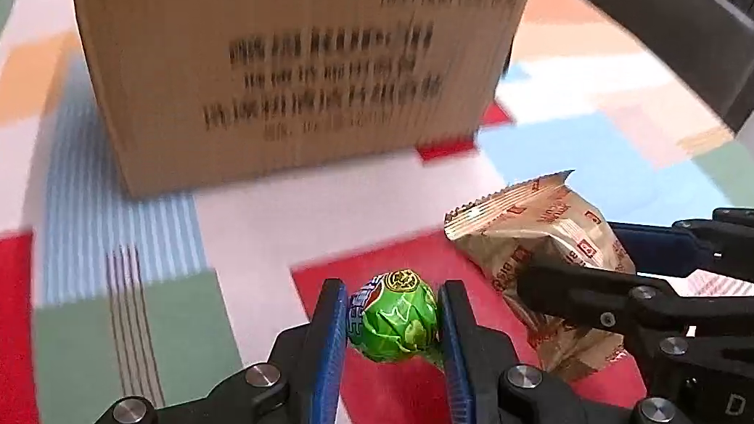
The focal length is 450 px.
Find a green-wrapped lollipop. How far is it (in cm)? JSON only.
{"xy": [396, 316], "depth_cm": 11.0}
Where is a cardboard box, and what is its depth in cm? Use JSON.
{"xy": [297, 28], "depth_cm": 19.0}
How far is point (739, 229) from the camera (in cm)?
13.5
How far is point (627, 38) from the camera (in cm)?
51.4
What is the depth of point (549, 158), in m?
0.32
